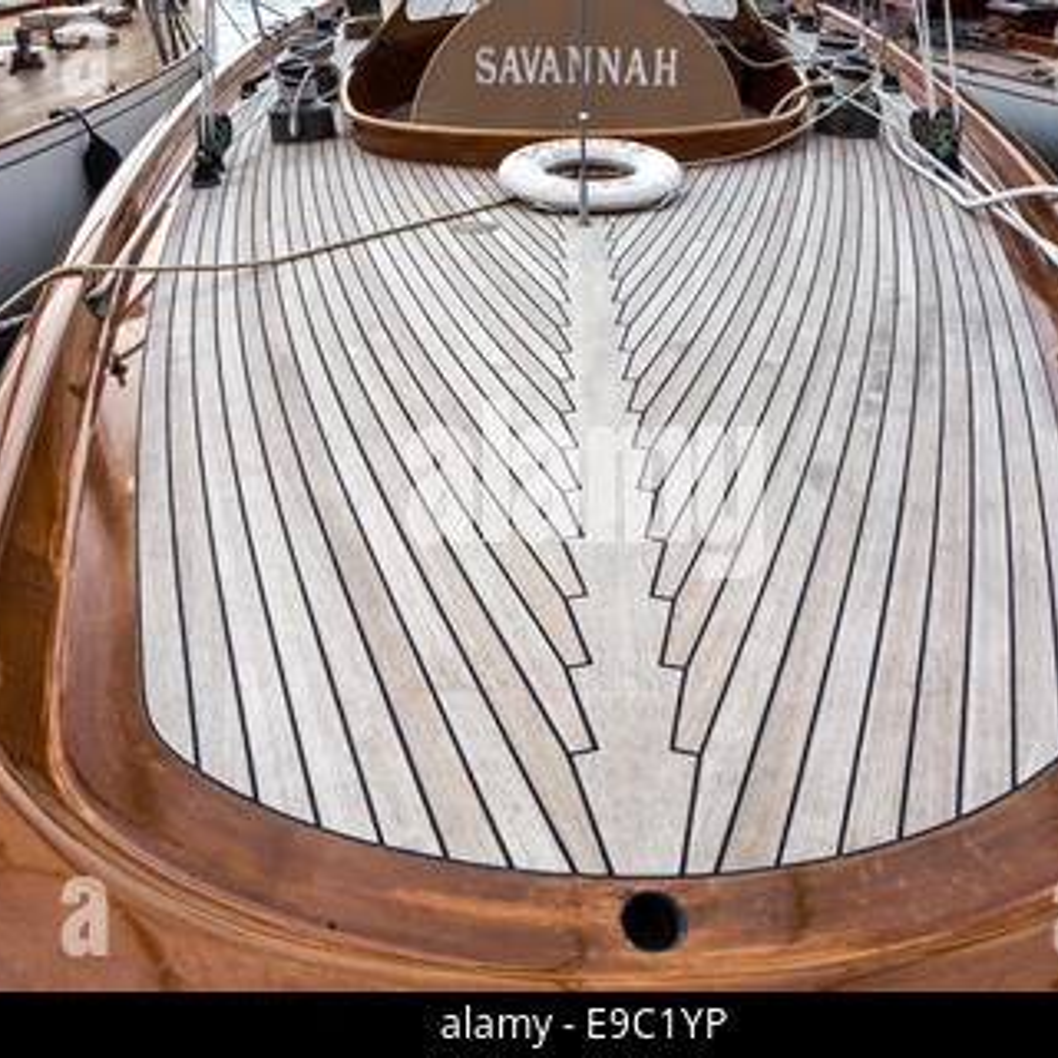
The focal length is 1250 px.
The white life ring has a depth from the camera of 4.63 meters.
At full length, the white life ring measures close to 0.71 meters.
